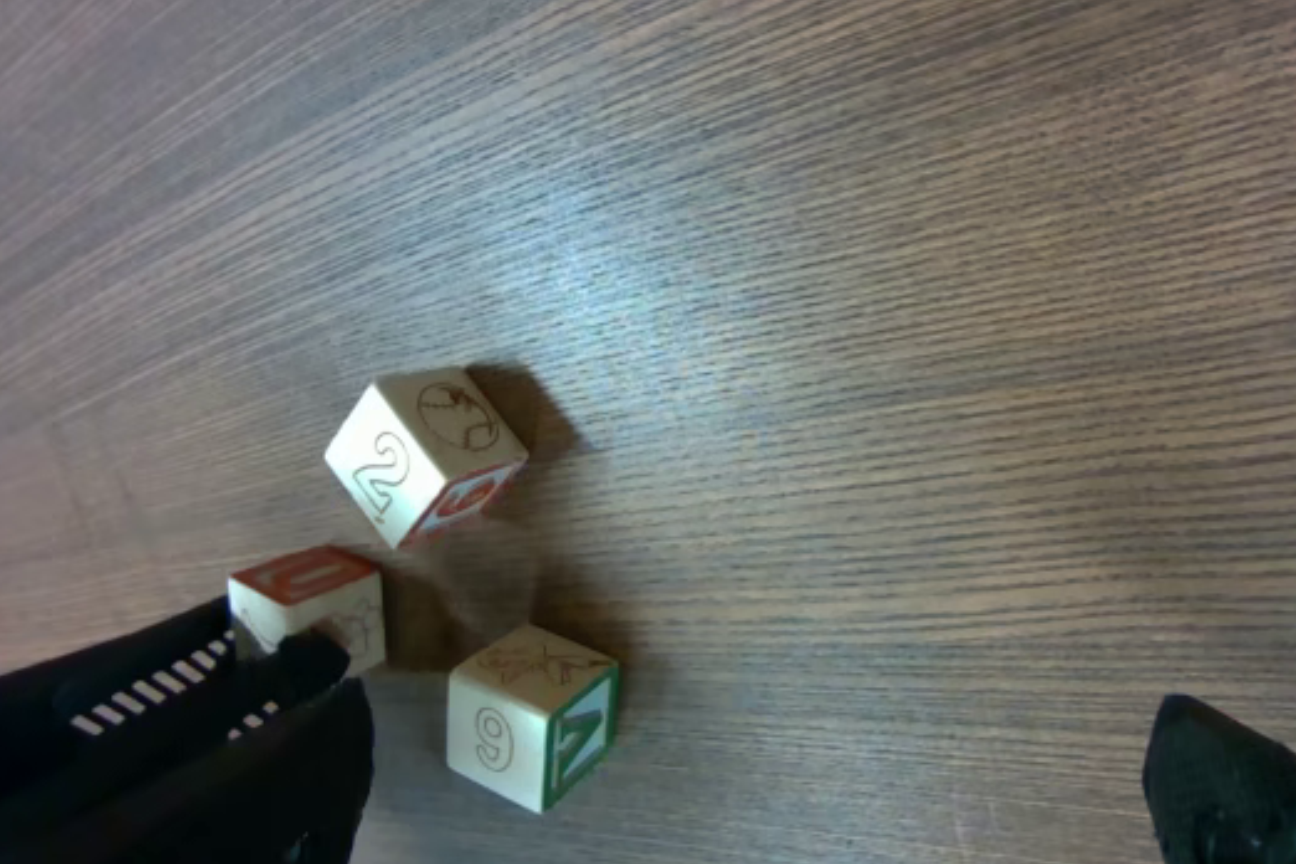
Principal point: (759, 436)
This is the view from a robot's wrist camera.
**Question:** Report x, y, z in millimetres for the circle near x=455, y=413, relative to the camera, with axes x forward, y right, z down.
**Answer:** (194, -73, -6)

